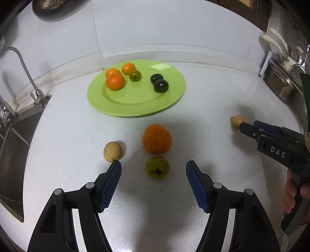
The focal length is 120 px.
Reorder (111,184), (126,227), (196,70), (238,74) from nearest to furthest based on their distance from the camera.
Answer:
(111,184) < (126,227) < (196,70) < (238,74)

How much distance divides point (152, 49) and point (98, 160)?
333 millimetres

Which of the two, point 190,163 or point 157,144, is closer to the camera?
point 190,163

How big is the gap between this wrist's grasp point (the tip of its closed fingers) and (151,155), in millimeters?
35

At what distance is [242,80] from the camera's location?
12.37 inches

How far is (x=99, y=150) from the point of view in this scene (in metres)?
0.168

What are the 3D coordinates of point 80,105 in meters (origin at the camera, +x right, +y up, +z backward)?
(-0.163, 0.058, -0.226)

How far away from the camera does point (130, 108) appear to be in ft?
0.653

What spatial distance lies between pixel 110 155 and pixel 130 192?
0.054 m

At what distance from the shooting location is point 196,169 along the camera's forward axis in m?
0.095

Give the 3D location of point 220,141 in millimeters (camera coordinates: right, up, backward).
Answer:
(111, -17, -178)

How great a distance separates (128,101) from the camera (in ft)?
0.726

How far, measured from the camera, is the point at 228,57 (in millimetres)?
325

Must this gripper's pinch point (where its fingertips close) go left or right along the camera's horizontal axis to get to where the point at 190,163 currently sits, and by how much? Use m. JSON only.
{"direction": "right", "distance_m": 0.034}

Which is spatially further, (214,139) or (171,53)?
(171,53)

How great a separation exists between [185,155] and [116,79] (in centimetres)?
19.5

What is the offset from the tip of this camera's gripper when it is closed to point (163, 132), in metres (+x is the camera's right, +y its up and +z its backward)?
(0.013, 0.033, -0.019)

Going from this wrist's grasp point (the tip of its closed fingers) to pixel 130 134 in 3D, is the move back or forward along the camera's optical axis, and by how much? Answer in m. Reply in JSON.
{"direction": "forward", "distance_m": 0.055}

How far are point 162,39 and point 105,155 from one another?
0.347 m

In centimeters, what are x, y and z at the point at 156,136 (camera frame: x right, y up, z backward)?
(0.4, -0.6, -14.5)

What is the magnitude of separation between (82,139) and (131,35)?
305 millimetres

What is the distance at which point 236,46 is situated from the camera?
0.936ft

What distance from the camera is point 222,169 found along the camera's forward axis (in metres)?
0.151

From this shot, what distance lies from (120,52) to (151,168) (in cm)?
33.9

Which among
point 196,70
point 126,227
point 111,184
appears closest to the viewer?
point 111,184

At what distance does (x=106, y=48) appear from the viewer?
272mm

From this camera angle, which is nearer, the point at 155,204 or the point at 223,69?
the point at 155,204
